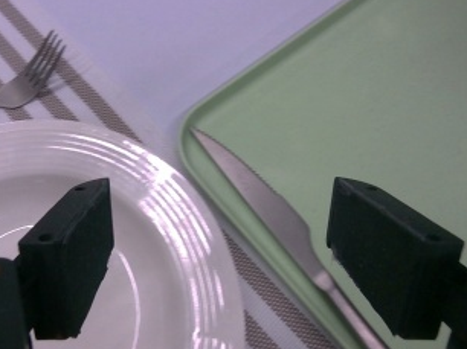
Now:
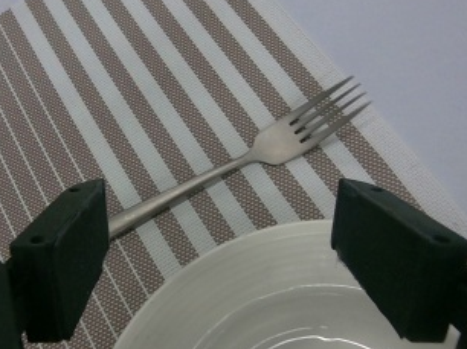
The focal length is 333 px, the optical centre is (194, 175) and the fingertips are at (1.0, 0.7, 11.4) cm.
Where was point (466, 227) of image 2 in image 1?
[157, 133]
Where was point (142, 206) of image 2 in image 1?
out of view
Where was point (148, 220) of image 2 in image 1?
out of view
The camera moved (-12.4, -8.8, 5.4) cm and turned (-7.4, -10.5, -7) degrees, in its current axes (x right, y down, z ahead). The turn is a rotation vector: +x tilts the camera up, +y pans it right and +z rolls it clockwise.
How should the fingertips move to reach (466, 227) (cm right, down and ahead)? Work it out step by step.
In image 1: (157, 133)
Lens distortion: small
With the camera's turn undone = (157, 133) rotated by (7.4, 10.5, 7) degrees = (226, 88)
Disparity in x = 226 - 466 = -240 px
Pixels from centre = 226 - 194 = 32 px
Depth = (focal length × move right - pixels from centre × move ahead) / disparity = (333 × (-12.4) - 32 × 5.4) / (-240) = (-4129.2 - 172.8) / (-240) = -4302 / (-240) = 17.9 cm
Right of the camera ≈ 14.8 cm
Down from the camera ≈ 2.9 cm
From the fingertips = (right, down, depth) - fingertips = (14.8, 2.9, 17.9) - (1.0, 0.7, 11.4) = (13.8, 2.2, 6.5) cm
Would closing now pinch that exact spot? no
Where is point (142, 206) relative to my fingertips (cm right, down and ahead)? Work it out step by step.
In image 1: out of view, so can't triangulate
Depth by eye ≈ 19.2 cm
Right of the camera = (x - centre x) × depth / focal length = (142 - 194) × 19.2 / 333 = -3.0 cm
Down from the camera = (y - centre y) × depth / focal length = (206 - 175) × 19.2 / 333 = 1.8 cm
From the fingertips = (right, down, depth) - fingertips = (-3.0, 1.8, 19.2) - (1.0, 0.7, 11.4) = (-4.0, 1.1, 7.8) cm
Would closing now pinch that exact spot? no
